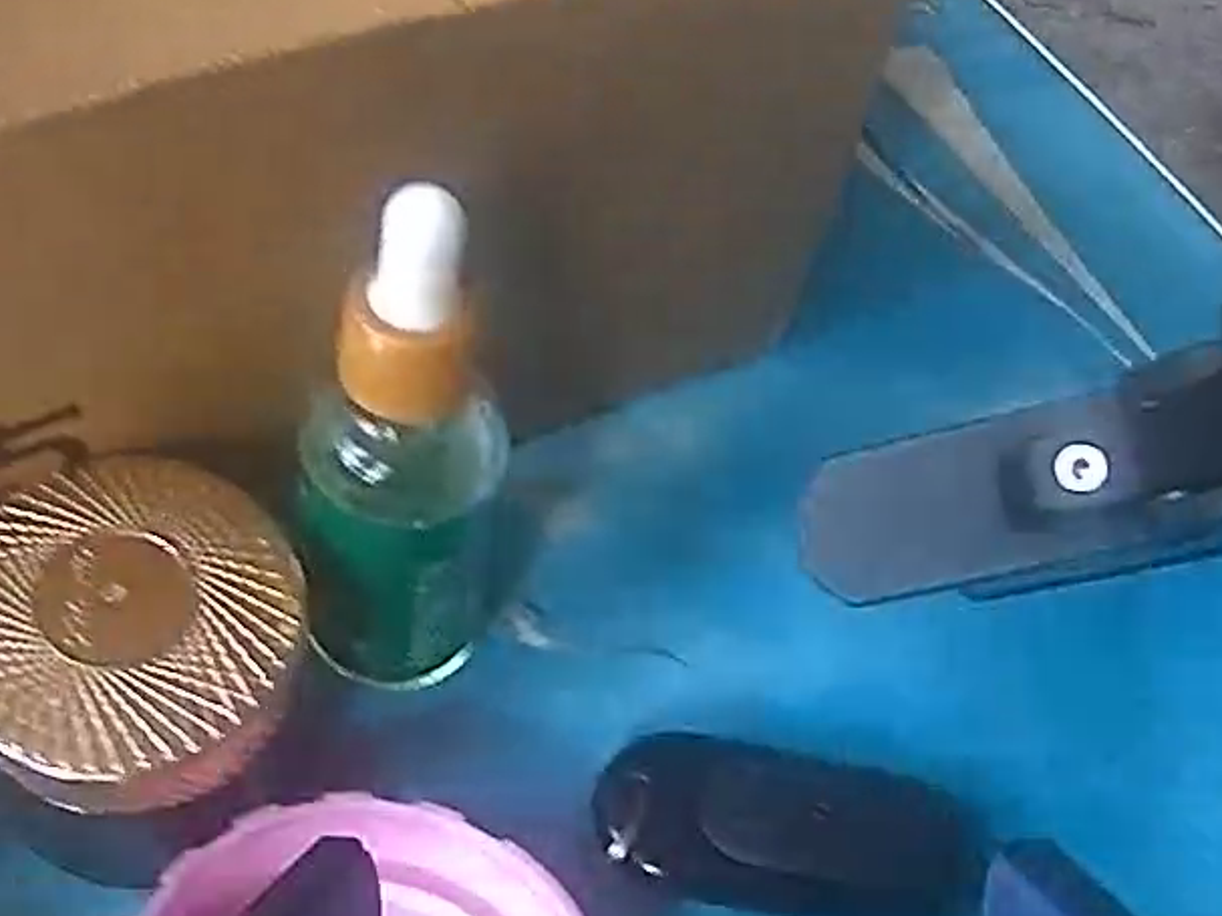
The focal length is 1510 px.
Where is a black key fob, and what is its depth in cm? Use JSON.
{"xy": [782, 826], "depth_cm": 25.3}
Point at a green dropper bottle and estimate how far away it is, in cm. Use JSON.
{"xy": [395, 472], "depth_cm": 23.0}
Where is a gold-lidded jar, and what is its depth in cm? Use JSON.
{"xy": [117, 635], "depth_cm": 21.4}
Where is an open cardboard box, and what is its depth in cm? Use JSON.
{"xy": [25, 31], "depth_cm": 36.5}
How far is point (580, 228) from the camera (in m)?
0.265
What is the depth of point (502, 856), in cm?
22.7
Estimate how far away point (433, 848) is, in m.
0.225
